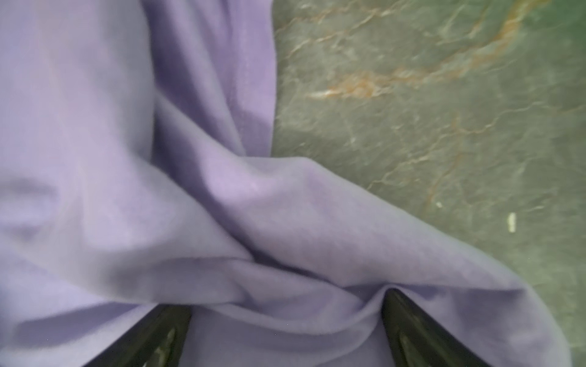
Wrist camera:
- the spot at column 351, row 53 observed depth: 10 centimeters
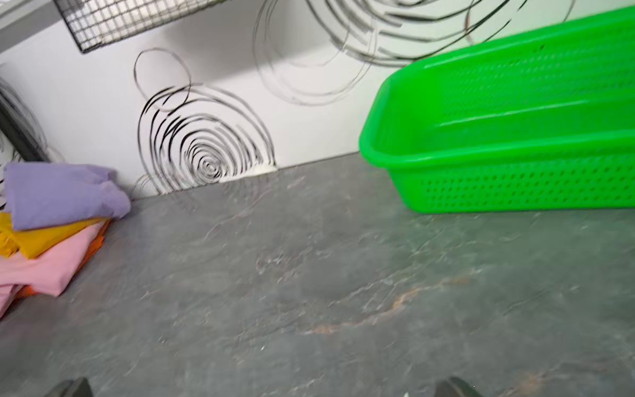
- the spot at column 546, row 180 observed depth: 37 centimeters
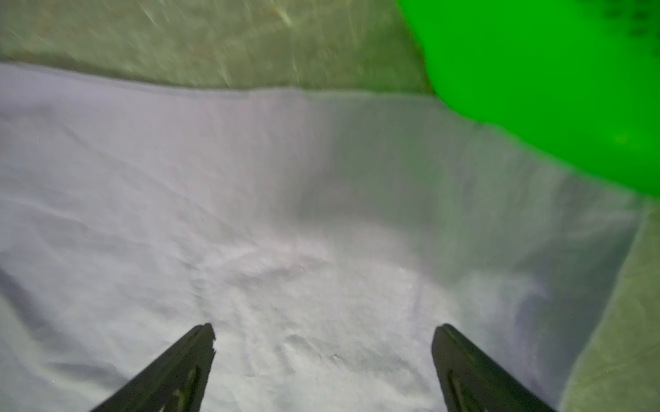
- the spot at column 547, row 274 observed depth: 12 centimeters
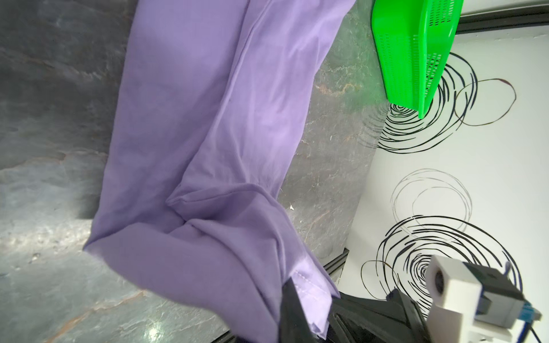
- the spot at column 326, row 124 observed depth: 35 centimeters
